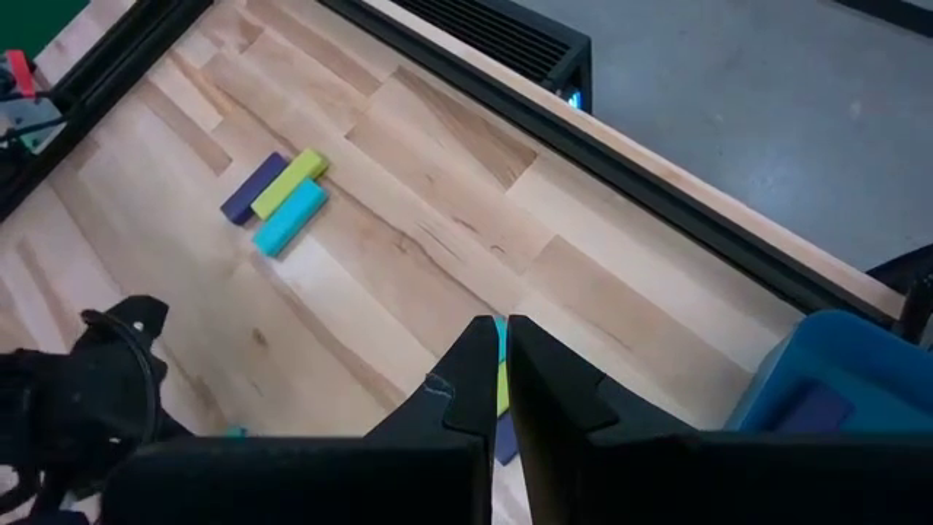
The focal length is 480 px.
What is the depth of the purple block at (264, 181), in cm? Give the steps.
Real span: about 7.5 cm
Endpoints: (229, 219), (285, 160)
Span in pixels = sqrt((285 - 229)^2 + (219 - 160)^2) = 81 px
Distance from the camera = focal length * real span / span in pixels = 480 * 7.5 / 81 = 44.4 cm
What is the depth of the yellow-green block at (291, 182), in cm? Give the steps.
Real span: about 7.7 cm
Endpoints: (258, 216), (319, 155)
Span in pixels = sqrt((319 - 258)^2 + (216 - 155)^2) = 86 px
Distance from the camera = focal length * real span / span in pixels = 480 * 7.7 / 86 = 43.0 cm
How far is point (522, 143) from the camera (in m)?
0.39
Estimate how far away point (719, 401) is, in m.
0.30
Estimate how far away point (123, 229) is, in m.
0.48
